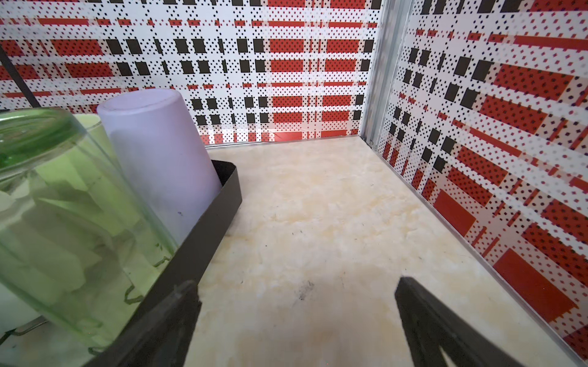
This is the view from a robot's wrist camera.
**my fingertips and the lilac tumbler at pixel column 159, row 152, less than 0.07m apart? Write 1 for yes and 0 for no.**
0

